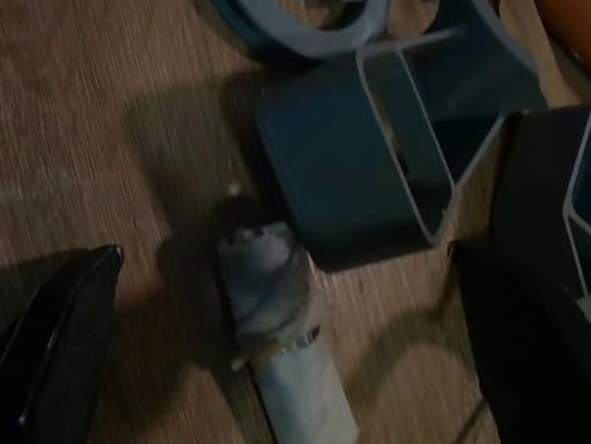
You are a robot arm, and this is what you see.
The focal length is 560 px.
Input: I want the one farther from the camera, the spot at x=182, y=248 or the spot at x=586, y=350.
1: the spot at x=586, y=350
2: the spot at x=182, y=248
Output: 2
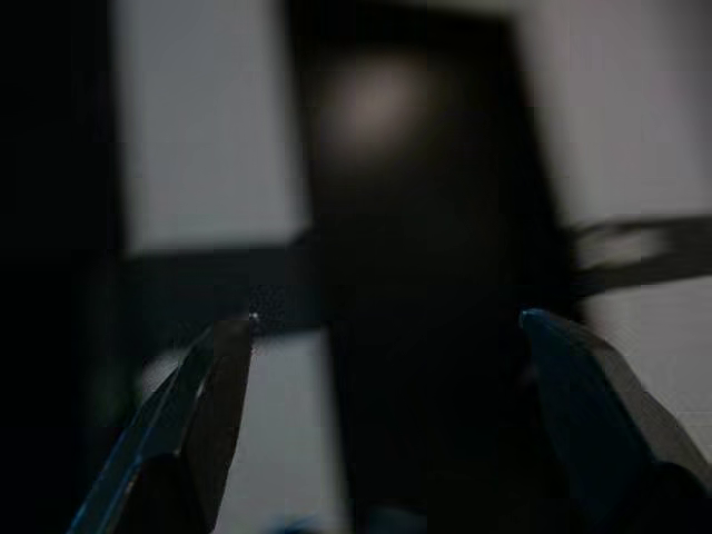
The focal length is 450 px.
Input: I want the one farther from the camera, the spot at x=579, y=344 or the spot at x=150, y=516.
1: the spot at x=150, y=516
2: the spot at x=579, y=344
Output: 2
